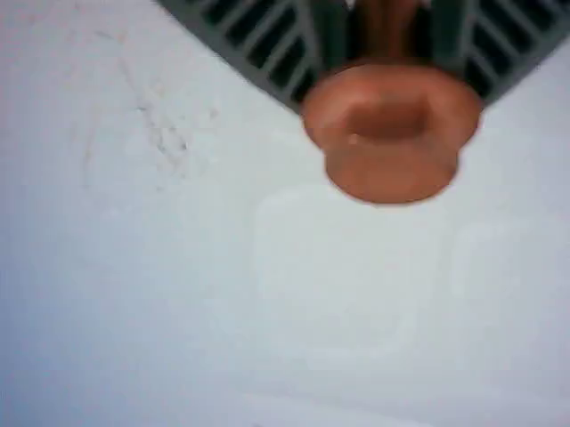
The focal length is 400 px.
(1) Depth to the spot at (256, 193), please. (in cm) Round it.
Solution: around 27 cm
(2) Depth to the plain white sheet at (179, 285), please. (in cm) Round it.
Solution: around 24 cm
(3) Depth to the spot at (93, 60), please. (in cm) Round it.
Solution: around 25 cm
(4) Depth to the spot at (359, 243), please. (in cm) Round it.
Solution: around 29 cm
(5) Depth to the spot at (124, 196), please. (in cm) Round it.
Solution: around 24 cm
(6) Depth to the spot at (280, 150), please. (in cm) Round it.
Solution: around 27 cm
